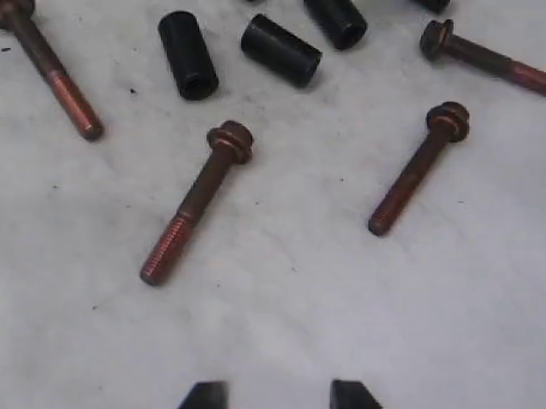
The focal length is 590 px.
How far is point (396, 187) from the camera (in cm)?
25.5
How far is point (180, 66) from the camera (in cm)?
25.3
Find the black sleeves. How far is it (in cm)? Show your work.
Location: (189, 54)
Edge pixels: (169, 62), (207, 49)
Apparent size = sqrt((207 - 169)^2 + (62 - 49)^2) = 40 px
Actual size: about 1.8 cm
Depth = focal length * actual size / apparent size = 590 * 1.8 / 40 = 26.6 cm
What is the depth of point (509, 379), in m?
0.236
